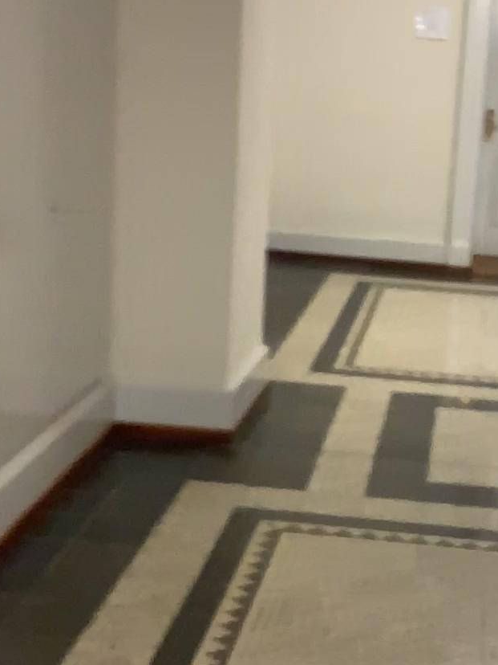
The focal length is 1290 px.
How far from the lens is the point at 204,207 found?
4.61 metres

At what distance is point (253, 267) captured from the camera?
16.2ft

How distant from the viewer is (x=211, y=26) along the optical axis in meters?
4.48

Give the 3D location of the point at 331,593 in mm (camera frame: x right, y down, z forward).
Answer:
(226, 711, 3536)

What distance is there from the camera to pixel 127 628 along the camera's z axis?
3278mm

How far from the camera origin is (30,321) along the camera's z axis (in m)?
3.86

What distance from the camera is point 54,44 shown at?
3.88 meters

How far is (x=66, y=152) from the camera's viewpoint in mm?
4137

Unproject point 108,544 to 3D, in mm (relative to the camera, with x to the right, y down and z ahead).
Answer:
(-402, 613, 3802)

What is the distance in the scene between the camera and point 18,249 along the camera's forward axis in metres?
3.72

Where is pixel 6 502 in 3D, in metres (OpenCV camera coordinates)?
(-0.66, 0.47, 3.64)

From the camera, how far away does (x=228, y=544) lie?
12.6ft
